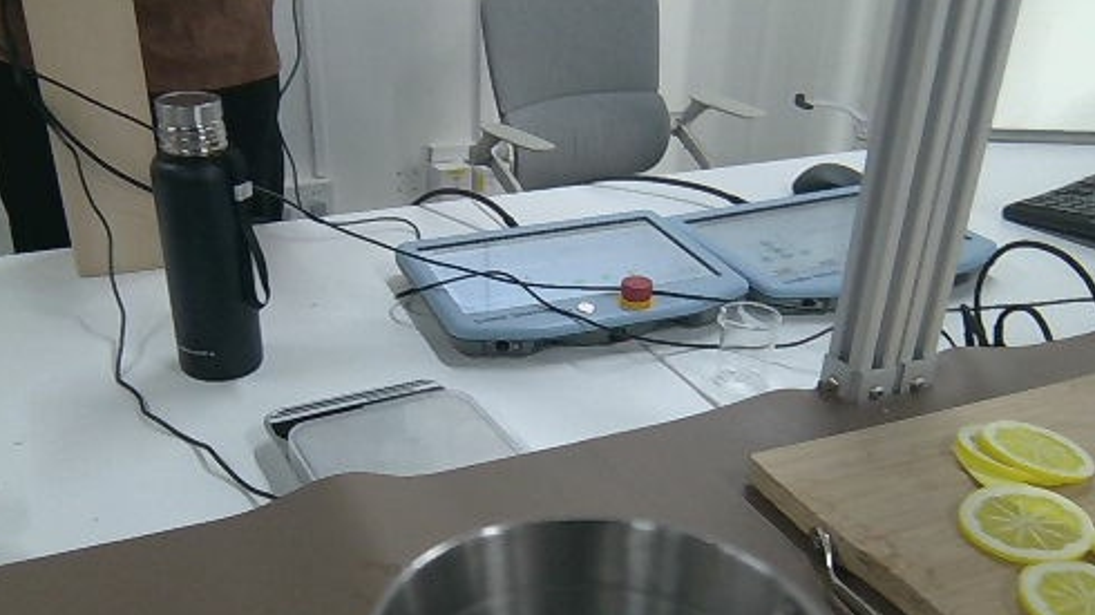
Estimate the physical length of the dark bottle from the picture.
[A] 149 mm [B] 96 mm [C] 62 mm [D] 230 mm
D
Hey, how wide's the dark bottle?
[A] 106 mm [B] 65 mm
B
